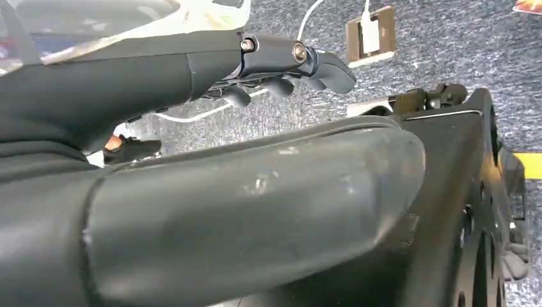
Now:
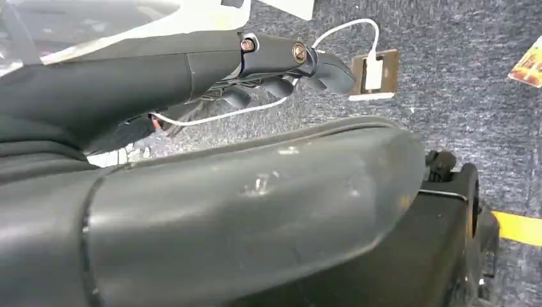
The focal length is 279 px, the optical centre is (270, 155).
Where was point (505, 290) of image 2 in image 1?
[538, 231]
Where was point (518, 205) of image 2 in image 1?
[540, 142]
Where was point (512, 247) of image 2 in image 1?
[540, 187]
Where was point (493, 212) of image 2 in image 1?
[515, 154]
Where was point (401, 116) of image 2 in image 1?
[405, 74]
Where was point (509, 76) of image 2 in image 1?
[514, 9]
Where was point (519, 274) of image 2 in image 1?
out of view
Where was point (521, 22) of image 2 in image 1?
out of view
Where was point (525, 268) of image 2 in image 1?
out of view
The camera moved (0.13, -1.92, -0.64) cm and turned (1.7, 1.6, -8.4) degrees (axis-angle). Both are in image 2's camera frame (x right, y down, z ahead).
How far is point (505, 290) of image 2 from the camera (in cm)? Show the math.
In image 1: (538, 231)
Lens distortion: small
Corrected for the turn = (538, 231) rotated by (-1.7, -1.6, 8.4) degrees = (512, 275)
Disparity in y = 275 − 290 = -15 px
Pixels from centre = 275 − 155 = 120 px
Depth = (focal length × move down − pixels from centre × move ahead) / disparity = (279 × (-1.92) − 120 × (-0.64)) / (-15) = (-535.68 − (-76.8)) / (-15) = -458.88 / (-15) = 30.6 cm
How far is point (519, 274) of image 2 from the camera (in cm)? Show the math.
In image 1: out of view, so can't triangulate
Estimated depth ≈ 29.8 cm
